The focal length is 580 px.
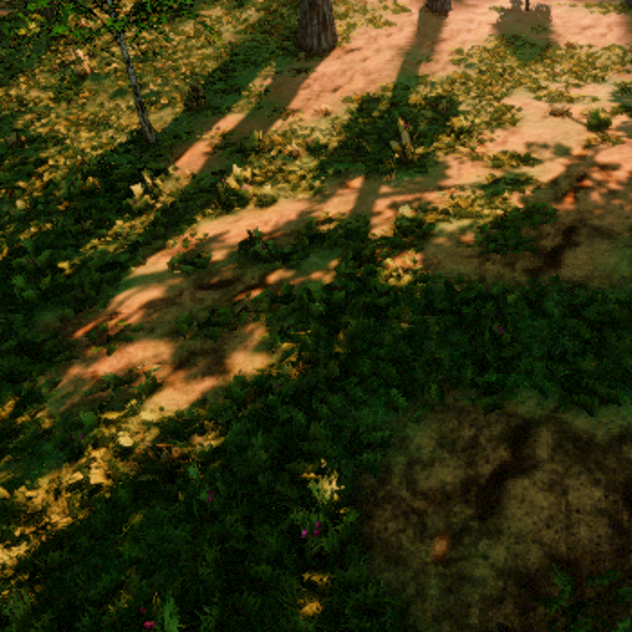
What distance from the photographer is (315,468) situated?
5889 millimetres

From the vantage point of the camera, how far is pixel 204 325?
819 centimetres

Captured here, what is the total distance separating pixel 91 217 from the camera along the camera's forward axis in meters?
12.0

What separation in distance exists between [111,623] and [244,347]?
11.1 ft

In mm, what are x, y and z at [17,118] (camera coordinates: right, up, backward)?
(-7421, 5051, -14786)

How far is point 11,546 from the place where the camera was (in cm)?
603

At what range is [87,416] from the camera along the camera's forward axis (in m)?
6.85

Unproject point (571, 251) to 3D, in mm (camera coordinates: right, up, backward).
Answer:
(3822, 973, -8211)

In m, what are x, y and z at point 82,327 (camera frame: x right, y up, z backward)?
(-3.35, -0.10, -8.88)

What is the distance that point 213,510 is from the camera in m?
5.80

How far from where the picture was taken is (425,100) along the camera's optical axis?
47.5 ft

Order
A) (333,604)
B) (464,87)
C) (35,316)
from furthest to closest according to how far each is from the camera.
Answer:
(464,87), (35,316), (333,604)

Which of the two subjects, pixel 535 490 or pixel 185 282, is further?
pixel 185 282

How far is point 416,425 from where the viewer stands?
6.18 metres

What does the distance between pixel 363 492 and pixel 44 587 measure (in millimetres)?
2892

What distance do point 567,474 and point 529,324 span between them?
218cm

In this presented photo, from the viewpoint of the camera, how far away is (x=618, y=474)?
528cm

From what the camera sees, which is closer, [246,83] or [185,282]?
[185,282]

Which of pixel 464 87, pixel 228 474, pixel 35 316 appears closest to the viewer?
pixel 228 474

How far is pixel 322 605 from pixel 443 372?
106 inches

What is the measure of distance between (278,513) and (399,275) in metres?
3.98

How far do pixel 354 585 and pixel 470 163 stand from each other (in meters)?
8.86

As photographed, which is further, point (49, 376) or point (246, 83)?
point (246, 83)
